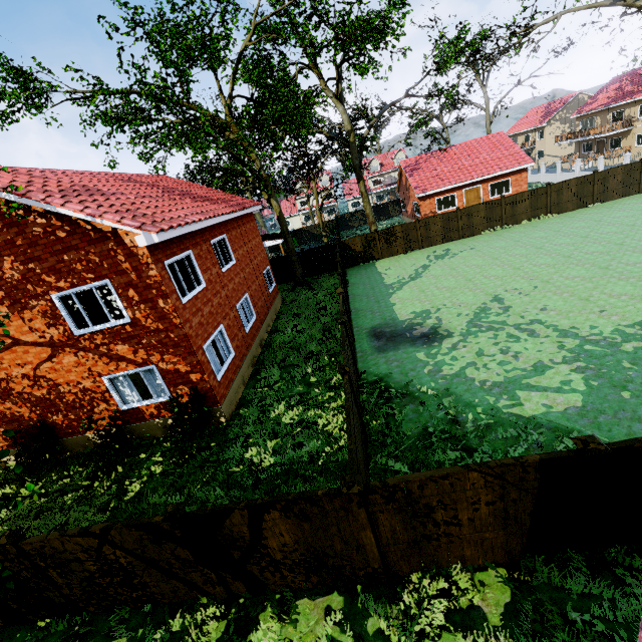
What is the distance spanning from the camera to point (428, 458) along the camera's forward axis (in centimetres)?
770

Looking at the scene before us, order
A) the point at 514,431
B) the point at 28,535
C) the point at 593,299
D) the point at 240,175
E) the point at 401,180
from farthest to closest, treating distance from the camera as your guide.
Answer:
the point at 401,180
the point at 240,175
the point at 593,299
the point at 28,535
the point at 514,431

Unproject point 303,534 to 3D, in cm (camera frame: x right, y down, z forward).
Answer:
(-30, 360, 542)

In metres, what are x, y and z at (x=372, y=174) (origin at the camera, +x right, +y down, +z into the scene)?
(10.09, -28.71, 62.72)

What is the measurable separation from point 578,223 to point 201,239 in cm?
2416

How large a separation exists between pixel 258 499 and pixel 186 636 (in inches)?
128

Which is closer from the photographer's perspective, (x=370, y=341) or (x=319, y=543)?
(x=319, y=543)

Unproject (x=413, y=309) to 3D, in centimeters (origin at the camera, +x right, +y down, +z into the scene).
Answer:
(466, -58, 1612)

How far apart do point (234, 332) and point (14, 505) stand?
34.0 ft

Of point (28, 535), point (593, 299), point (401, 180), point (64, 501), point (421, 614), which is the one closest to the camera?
point (421, 614)

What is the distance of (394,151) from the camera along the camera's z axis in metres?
63.0

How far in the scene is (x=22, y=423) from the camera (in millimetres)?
11797

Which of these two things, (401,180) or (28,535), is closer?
(28,535)

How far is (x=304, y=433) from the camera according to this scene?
9727 mm

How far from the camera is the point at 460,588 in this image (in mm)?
5402

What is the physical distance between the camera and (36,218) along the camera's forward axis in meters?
8.87

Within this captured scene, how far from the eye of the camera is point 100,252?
918 cm

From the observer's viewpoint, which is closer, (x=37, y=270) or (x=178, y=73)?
(x=37, y=270)

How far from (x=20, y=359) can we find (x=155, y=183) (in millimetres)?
9944

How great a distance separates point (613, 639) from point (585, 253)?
17.7m

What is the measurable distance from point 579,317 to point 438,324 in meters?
4.86

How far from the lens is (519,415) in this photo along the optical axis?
838cm

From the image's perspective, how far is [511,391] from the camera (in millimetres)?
9234
